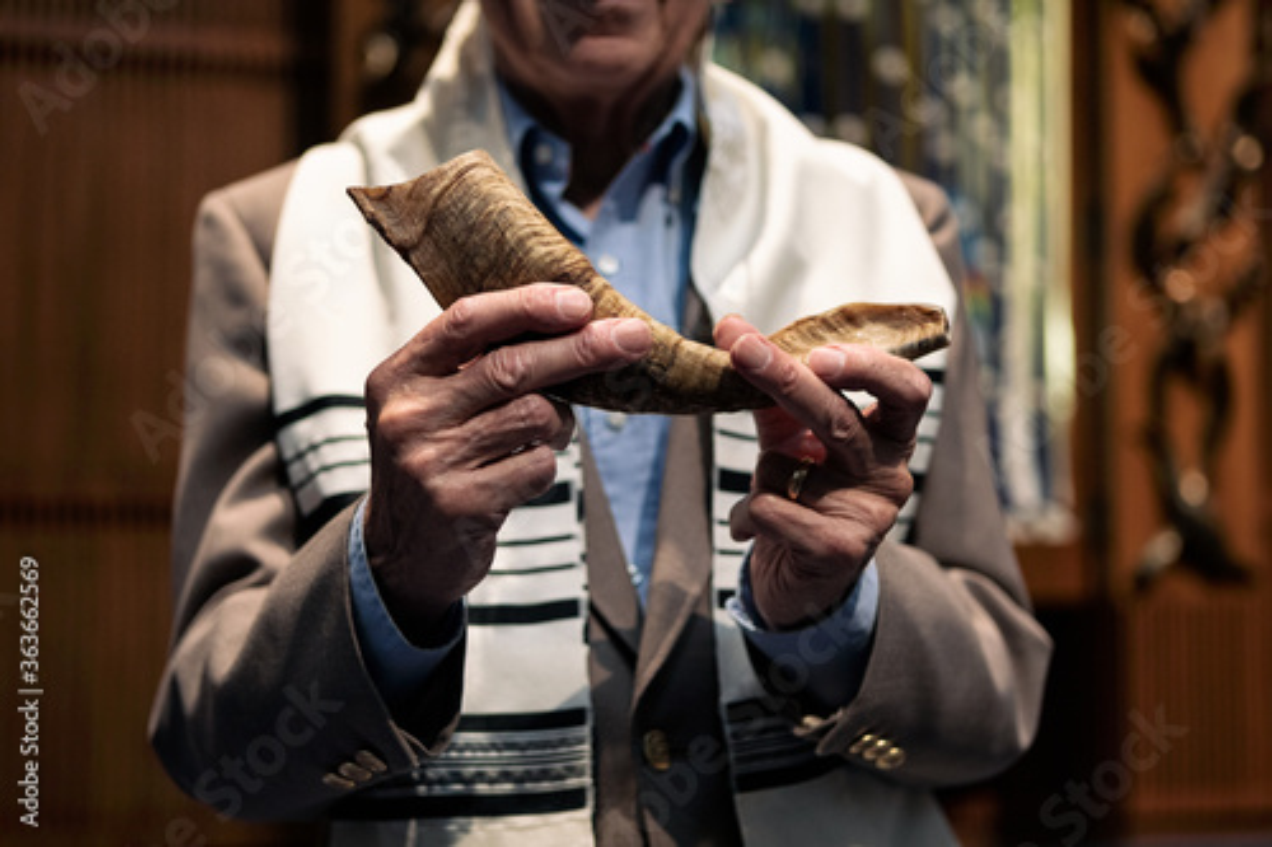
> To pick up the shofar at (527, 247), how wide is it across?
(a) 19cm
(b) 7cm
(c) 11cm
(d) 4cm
(b) 7cm
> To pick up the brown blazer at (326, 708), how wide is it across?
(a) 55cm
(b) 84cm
(a) 55cm
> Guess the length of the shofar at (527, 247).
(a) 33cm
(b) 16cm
(a) 33cm
